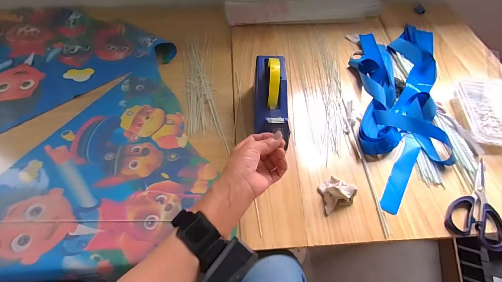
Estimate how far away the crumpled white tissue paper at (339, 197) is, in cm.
50.4
